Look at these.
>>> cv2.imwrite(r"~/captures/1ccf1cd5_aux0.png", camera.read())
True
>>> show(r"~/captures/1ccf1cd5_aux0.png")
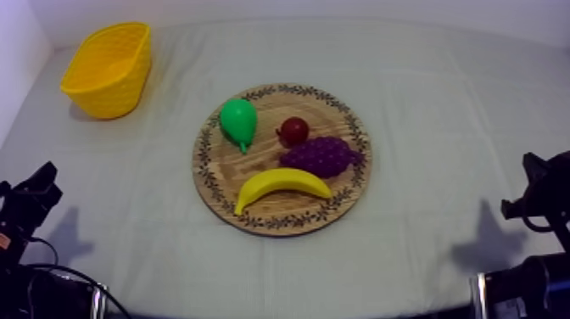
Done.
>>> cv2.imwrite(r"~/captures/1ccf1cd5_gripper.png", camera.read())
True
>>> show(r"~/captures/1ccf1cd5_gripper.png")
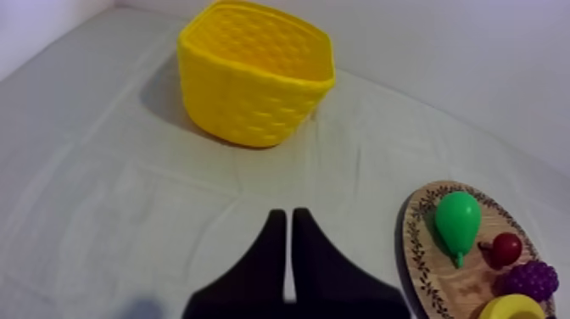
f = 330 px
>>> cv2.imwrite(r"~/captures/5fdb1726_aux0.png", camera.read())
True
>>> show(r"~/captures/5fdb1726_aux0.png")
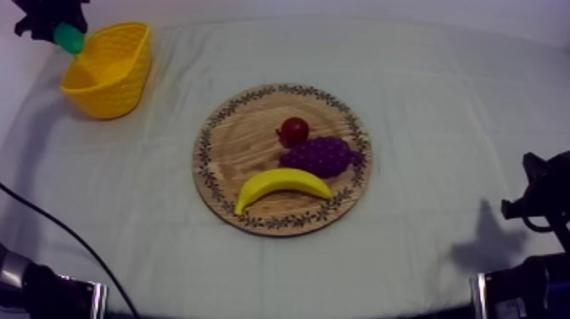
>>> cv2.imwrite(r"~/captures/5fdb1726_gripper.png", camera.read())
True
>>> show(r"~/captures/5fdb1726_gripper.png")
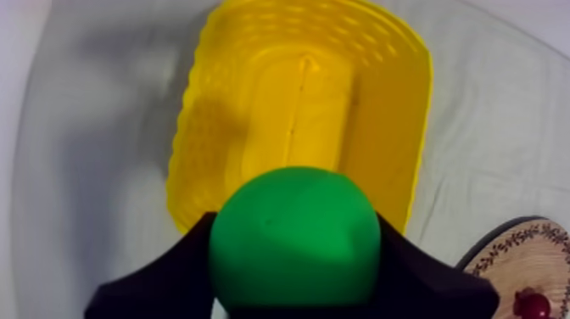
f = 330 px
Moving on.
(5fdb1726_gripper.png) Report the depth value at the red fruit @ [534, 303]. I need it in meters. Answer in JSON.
{"estimate_m": 0.347}

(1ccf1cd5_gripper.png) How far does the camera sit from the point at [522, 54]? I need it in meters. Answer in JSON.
{"estimate_m": 0.582}

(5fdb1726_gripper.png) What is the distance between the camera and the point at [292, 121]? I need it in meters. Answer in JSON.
{"estimate_m": 0.348}

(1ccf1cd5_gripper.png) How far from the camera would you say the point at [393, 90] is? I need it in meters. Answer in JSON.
{"estimate_m": 0.698}

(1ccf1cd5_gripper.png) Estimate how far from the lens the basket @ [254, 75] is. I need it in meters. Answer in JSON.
{"estimate_m": 0.337}

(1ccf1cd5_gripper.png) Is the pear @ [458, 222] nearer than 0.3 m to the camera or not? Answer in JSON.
{"estimate": false}

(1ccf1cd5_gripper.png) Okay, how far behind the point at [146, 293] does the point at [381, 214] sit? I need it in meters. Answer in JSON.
{"estimate_m": 0.158}

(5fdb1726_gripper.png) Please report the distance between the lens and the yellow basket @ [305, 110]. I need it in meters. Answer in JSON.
{"estimate_m": 0.348}

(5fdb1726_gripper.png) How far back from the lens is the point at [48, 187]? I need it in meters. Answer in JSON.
{"estimate_m": 0.333}

